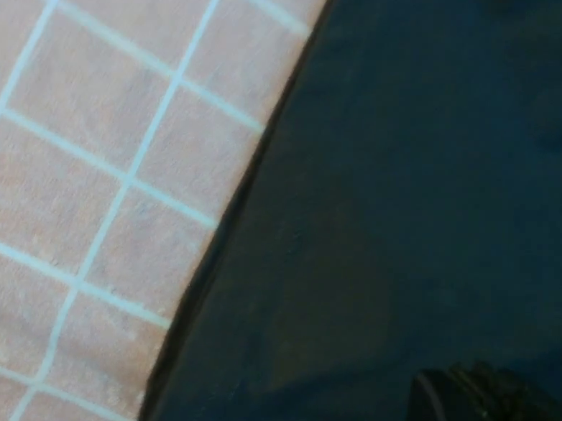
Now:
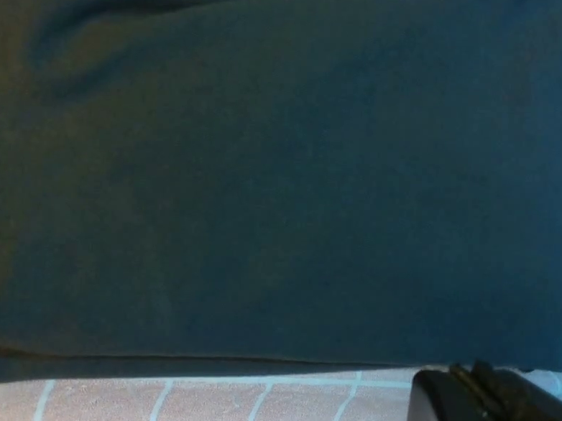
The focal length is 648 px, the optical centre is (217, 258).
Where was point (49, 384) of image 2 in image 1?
out of view
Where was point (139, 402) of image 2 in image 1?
out of view
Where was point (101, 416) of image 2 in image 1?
out of view
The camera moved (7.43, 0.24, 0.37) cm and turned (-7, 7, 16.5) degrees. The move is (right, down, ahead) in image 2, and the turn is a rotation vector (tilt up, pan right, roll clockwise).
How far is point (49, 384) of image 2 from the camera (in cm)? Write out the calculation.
Match in image 1: out of view, so can't triangulate
Depth ≈ 25.5 cm
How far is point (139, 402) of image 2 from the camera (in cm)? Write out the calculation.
Match in image 1: out of view, so can't triangulate
Depth ≈ 27.2 cm
